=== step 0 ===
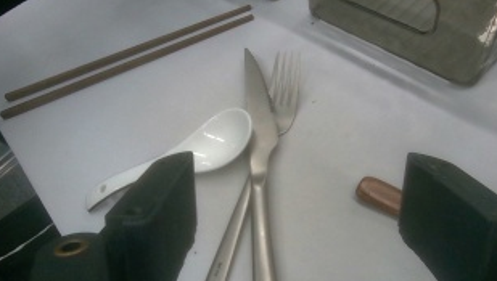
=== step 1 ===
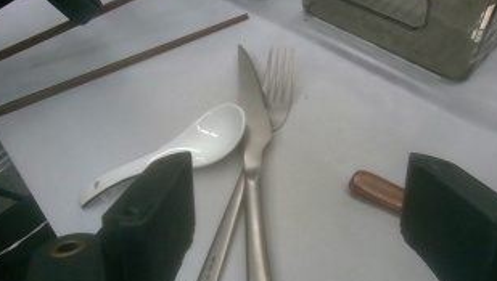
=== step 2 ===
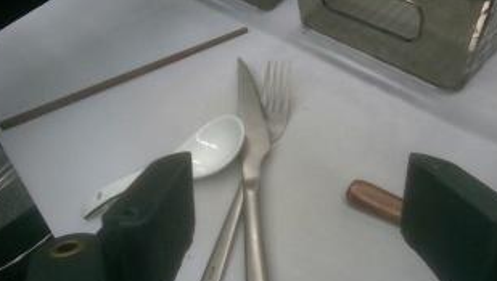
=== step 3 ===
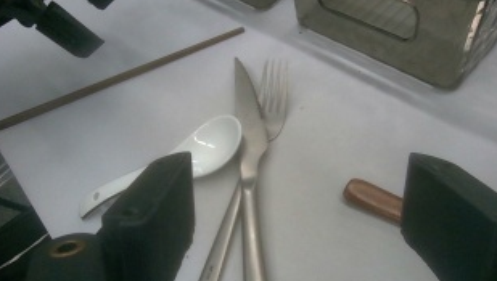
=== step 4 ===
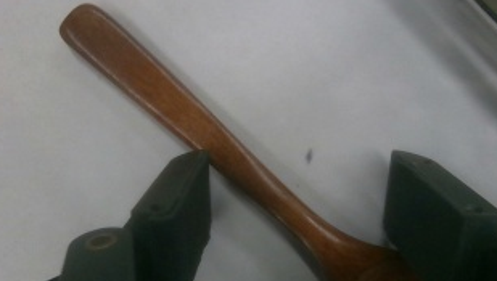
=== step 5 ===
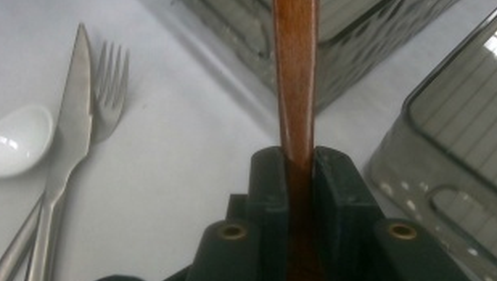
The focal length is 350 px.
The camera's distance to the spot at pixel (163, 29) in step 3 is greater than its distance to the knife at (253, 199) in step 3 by 14.1 centimeters.
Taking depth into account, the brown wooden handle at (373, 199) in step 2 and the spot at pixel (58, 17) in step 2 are 42.3 centimeters apart.
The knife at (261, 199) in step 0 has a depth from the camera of 21.9 centimeters.
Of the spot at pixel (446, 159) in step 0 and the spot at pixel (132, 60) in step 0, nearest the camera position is the spot at pixel (446, 159) in step 0.
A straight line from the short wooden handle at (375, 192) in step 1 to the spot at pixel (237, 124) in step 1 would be 9.8 centimeters long.
